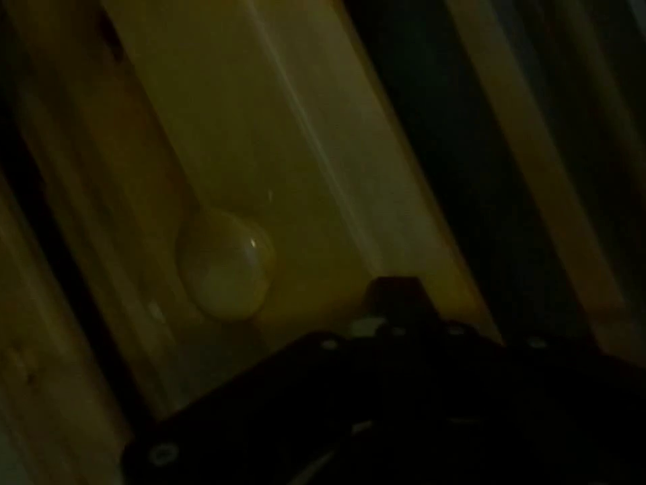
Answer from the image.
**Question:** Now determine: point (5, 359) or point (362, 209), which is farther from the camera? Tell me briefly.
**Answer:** Point (5, 359) is farther.

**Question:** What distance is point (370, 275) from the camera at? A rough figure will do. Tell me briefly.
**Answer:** It's about 177 mm away.

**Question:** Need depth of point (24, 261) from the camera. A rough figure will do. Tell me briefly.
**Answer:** About 480 mm from the camera.

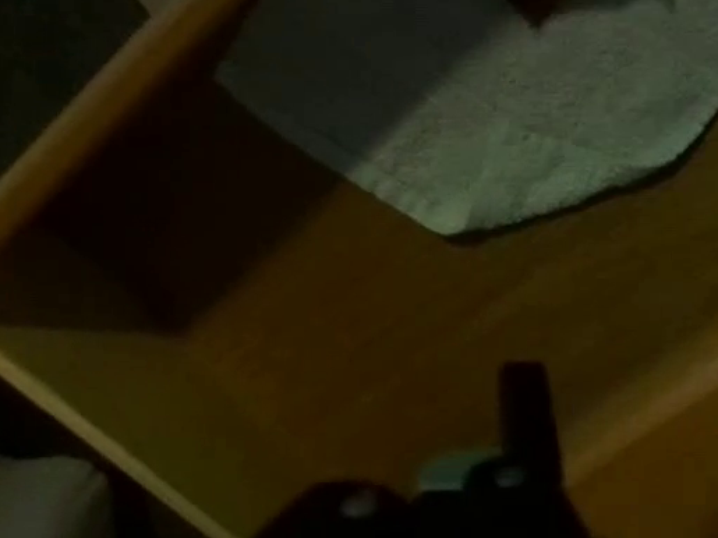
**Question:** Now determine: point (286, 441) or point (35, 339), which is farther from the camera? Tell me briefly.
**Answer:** Point (286, 441) is farther.

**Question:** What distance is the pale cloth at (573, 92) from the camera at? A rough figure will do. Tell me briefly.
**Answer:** It's about 553 mm away.

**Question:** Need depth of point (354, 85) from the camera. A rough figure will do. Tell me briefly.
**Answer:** About 567 mm from the camera.

